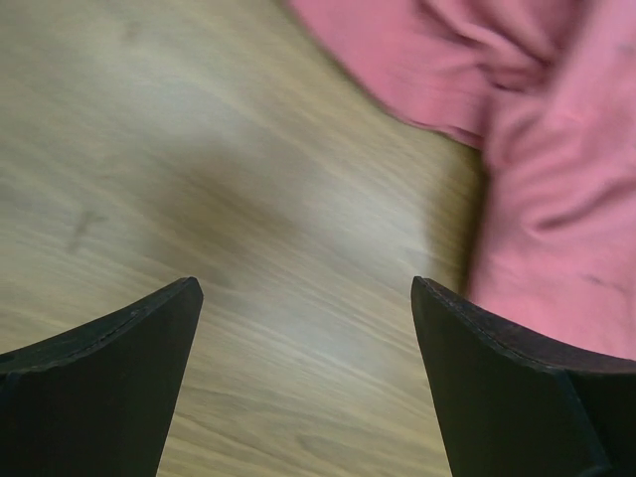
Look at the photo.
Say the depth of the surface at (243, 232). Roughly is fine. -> Approx. 8 inches
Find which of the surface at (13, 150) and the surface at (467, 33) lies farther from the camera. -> The surface at (467, 33)
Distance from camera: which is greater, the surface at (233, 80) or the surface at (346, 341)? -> The surface at (346, 341)
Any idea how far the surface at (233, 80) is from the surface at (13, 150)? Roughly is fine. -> Approx. 4 inches
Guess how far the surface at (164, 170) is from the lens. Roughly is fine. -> Approx. 7 inches
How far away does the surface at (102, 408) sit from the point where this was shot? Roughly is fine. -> Approx. 3 inches
